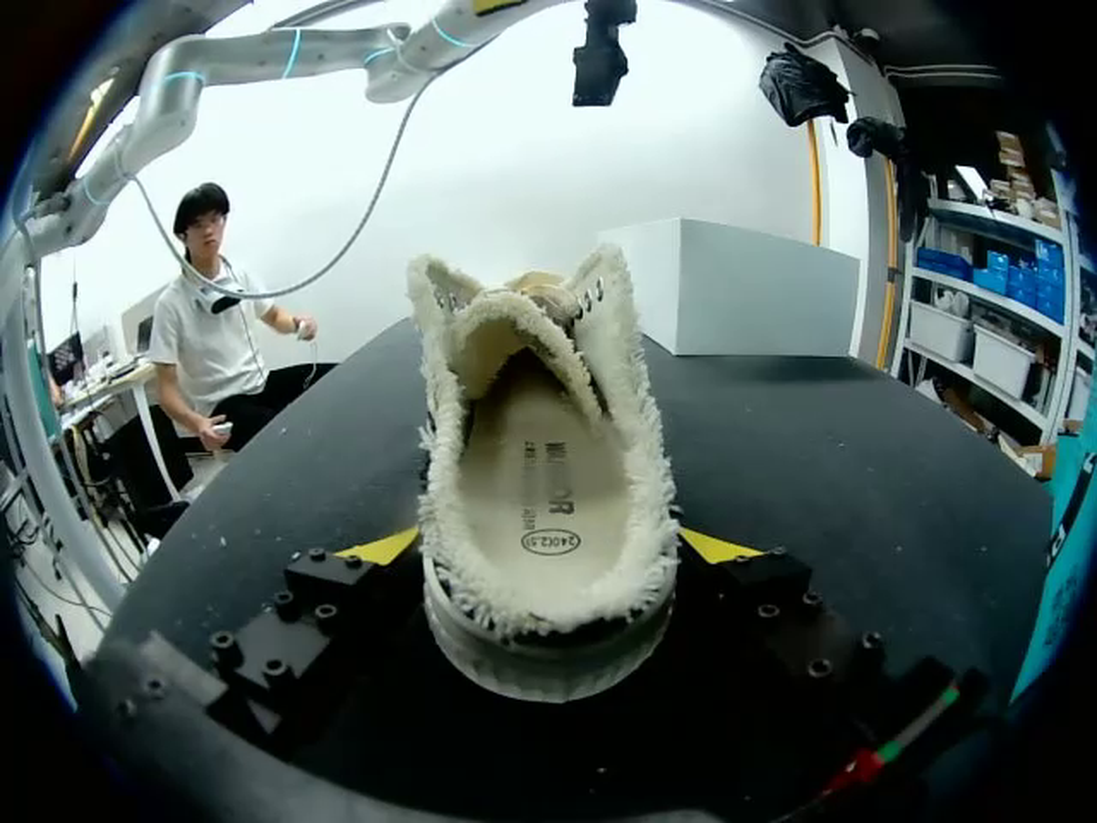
### Does the right side of the frame lie nearer to the white shoebox than the left side does?
Yes

### If you sort the insole and the white shoebox by negative x ascending, which is at index 0, the white shoebox or the insole?
The white shoebox

### A list sorted from nearest to farthest from the camera puts the shoe before the white shoebox. Is that order correct or wrong?
Correct

### Would the white shoebox lead if the insole and the white shoebox got reeled in toward the camera together?
No

